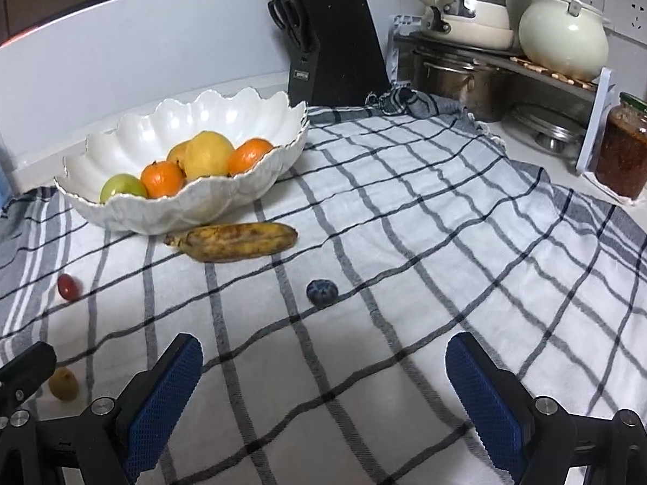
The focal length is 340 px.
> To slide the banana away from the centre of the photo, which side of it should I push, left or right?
Right
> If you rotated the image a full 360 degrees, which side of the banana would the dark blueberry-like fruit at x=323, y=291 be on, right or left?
Right
